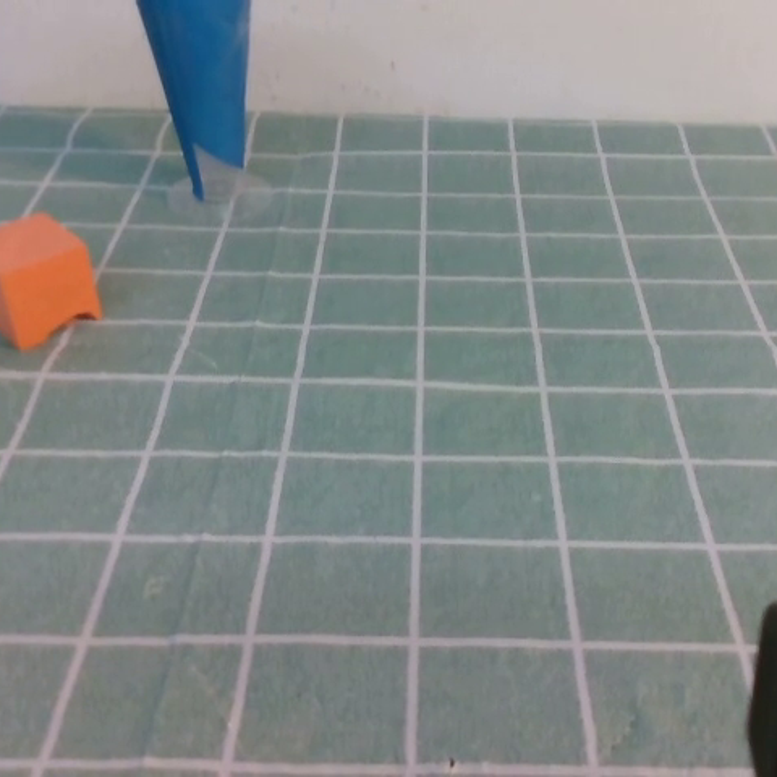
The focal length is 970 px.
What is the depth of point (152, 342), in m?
0.416
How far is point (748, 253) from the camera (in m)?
0.491
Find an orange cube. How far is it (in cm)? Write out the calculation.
Position in the image: (29, 271)
Opposite edges: (14, 220), (51, 335)
Span in pixels = √((51 − 14)² + (335 − 220)²) = 121 px
Real span ≈ 4.9 cm
Distance = focal length × real span / span in pixels = 970 × 4.9 / 121 = 39.3 cm
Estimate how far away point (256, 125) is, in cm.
58.1
